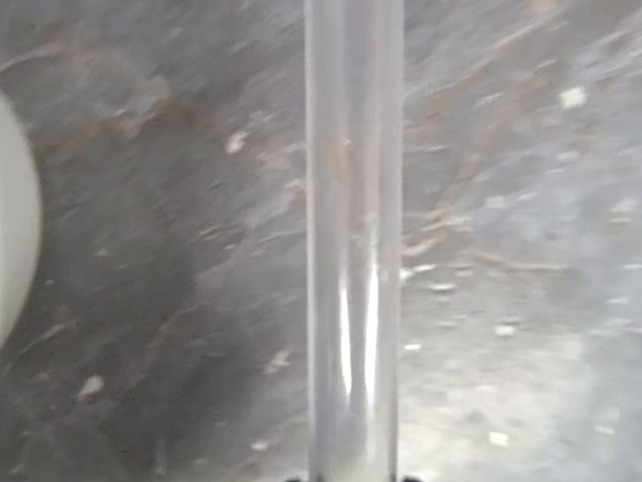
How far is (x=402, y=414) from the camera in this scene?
143 millimetres

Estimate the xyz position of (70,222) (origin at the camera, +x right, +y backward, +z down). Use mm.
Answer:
(-52, -126, -4)

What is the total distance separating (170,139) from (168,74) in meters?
0.013

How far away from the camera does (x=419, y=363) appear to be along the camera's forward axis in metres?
0.144

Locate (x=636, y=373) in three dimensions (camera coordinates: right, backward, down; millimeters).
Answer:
(84, -156, 32)

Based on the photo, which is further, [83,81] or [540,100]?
[540,100]

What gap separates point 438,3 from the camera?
138 mm

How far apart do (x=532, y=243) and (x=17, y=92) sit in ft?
0.402

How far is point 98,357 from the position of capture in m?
0.129

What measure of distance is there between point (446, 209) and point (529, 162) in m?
0.025

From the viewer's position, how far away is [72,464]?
0.425 ft

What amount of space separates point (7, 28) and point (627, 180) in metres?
0.151

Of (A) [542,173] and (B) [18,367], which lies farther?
(A) [542,173]

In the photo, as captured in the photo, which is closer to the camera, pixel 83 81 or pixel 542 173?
pixel 83 81

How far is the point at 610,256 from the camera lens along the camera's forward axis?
15.2 cm

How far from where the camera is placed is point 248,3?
129 mm

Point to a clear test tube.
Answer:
[352,111]

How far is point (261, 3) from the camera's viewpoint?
13.0cm
